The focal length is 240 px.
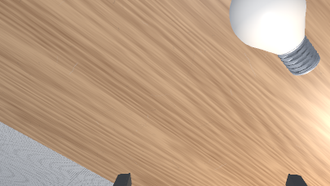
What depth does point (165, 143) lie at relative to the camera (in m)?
0.329

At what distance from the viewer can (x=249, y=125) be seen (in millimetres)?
277

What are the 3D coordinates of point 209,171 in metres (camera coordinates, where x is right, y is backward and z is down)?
(0.066, -0.344, 0.113)

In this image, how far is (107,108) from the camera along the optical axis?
31.3 centimetres

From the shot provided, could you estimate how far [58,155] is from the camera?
1.588 meters

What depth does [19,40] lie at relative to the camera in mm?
278

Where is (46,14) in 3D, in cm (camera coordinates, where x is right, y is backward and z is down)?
(-11.7, -25.1, -7.7)

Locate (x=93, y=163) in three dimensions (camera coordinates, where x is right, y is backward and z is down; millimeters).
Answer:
(-112, -395, 112)

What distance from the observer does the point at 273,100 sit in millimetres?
249

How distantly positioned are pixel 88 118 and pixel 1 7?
0.153 m

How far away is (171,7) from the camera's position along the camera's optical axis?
216 millimetres

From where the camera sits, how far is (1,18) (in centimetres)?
26.6

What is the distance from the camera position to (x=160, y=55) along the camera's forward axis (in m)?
0.248

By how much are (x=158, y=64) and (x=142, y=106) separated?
66 millimetres
